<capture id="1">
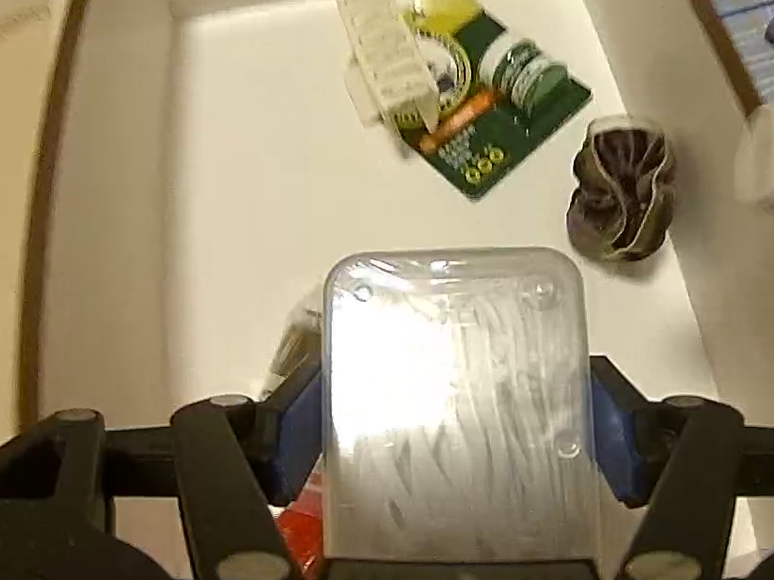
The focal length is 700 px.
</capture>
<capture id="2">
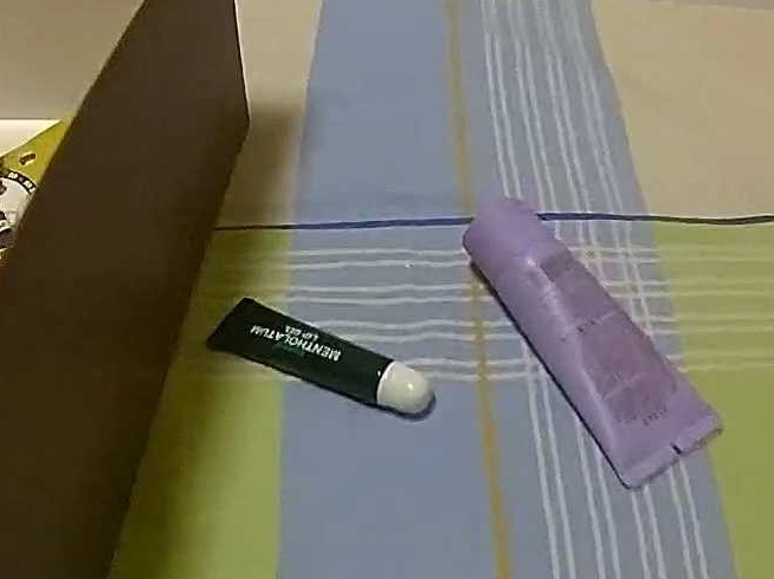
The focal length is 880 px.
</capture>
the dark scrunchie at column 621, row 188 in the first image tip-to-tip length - 6.0cm
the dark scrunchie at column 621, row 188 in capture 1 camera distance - 27.8cm
